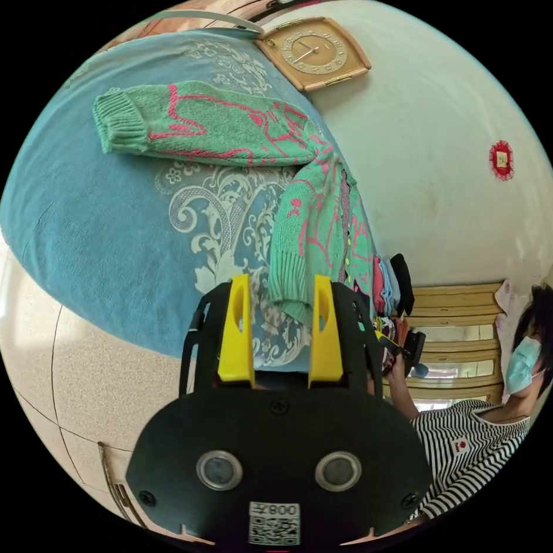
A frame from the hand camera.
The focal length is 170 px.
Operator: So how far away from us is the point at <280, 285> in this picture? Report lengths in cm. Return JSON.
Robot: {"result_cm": 25.6}
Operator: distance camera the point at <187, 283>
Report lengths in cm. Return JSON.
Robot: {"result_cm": 17.0}
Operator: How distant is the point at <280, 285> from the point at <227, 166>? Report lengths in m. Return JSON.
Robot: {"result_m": 0.203}
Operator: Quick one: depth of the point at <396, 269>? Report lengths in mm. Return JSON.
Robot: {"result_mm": 1084}
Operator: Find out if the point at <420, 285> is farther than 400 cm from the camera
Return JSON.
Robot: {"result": false}
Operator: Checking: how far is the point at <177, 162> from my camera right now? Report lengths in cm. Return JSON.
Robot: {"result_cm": 15.6}
